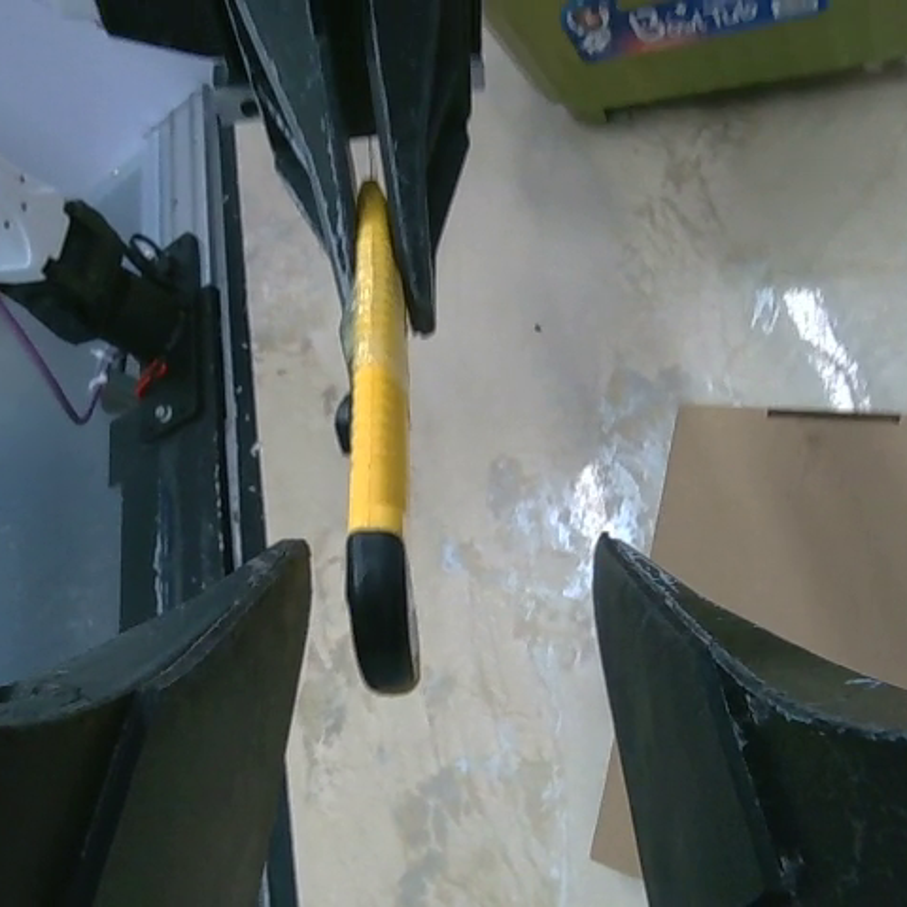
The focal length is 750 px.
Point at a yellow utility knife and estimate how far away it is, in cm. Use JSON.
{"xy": [378, 603], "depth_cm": 12.0}
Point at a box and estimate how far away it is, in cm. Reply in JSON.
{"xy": [858, 537], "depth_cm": 28.6}
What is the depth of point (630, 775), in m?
0.115
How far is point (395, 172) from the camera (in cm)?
17.0
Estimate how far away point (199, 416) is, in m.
0.591
